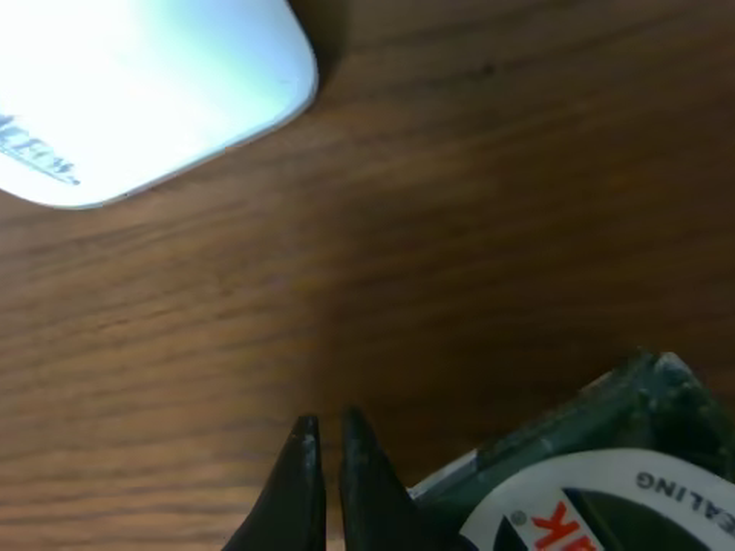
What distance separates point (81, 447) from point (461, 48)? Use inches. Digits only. 5.7
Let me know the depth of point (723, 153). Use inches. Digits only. 4.1
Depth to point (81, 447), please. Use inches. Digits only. 5.2
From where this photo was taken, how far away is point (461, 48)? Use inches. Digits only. 4.8
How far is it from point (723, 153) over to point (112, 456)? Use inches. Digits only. 6.3
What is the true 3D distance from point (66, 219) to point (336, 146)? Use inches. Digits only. 3.4
